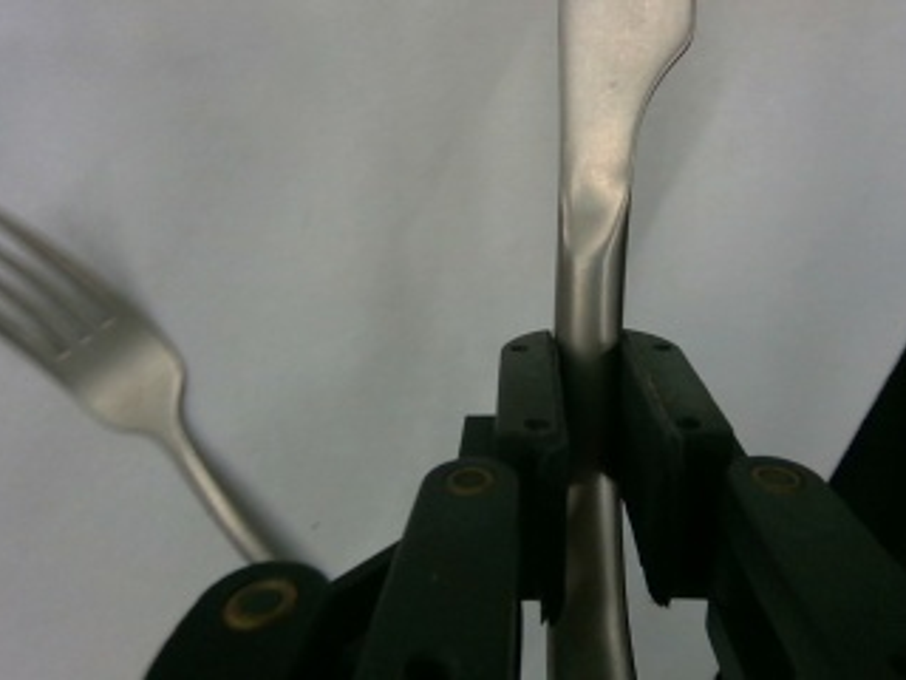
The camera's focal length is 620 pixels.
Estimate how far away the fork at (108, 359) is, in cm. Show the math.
Physical span ≈ 2.4 cm
Opposite edges: (76, 398), (146, 316)
Span in the image = sqrt((146 - 76)^2 + (398 - 316)^2) = 108 px
Distance = focal length * physical span / span in the image = 620 * 2.4 / 108 = 13.8 cm
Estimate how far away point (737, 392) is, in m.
0.155
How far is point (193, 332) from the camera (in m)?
0.142
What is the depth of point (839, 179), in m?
0.157
